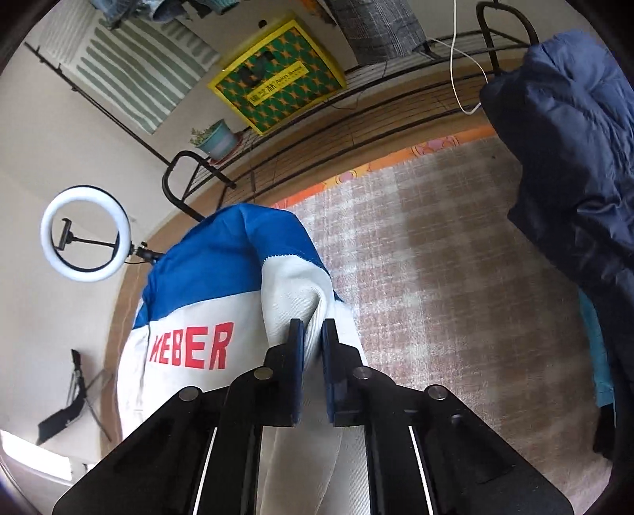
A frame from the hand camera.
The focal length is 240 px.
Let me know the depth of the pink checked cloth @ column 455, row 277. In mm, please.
Approx. 149 millimeters.

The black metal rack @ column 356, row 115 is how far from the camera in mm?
Approx. 829 millimeters.

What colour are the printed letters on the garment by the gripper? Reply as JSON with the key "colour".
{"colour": "red"}

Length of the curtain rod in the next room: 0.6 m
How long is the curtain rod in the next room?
The curtain rod in the next room is 0.6 m long.

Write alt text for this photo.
A two-jawed black gripper reaches over a garment lying on a checked cloth, with a metal rack and a ring light nearby.

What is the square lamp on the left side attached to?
The lamp is ring-shaped, on a black stand.

